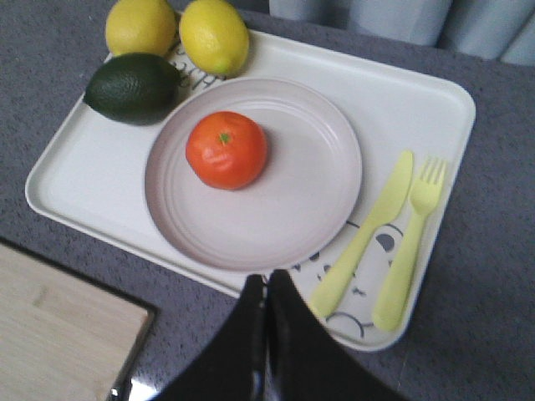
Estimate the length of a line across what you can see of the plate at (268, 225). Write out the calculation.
Real size ~ 19.6 cm
Endpoints: (145, 175), (361, 175)
Size in the image = 361 - 145 = 216 px
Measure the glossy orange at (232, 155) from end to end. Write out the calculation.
Real size ~ 6.8 cm
Endpoints: (199, 122), (255, 178)
Size in the image = sqrt((255 - 199)**2 + (178 - 122)**2) = 79 px
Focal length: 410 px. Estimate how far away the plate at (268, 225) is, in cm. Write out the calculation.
Distance = focal length * real size / size in the image = 410 * 19.6 / 216 = 37.2 cm
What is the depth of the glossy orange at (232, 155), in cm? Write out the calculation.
Distance = focal length * real size / size in the image = 410 * 6.8 / 79 = 35.3 cm
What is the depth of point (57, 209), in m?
0.40
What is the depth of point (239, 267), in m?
0.36
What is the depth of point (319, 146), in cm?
39.6
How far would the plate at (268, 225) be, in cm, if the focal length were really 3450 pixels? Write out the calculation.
Distance = focal length * real size / size in the image = 3450 * 19.6 / 216 = 313.1 cm
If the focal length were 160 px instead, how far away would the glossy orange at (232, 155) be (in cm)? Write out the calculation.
Distance = focal length * real size / size in the image = 160 * 6.8 / 79 = 13.8 cm
